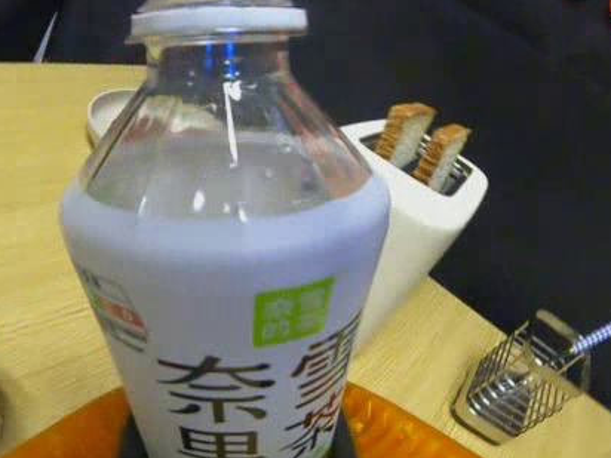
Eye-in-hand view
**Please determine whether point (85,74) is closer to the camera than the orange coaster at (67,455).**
No

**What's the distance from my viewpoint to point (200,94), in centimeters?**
~7.4 cm

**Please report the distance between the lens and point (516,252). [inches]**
~18.4 in

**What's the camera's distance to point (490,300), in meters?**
~0.497 m

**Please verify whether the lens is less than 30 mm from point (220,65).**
No

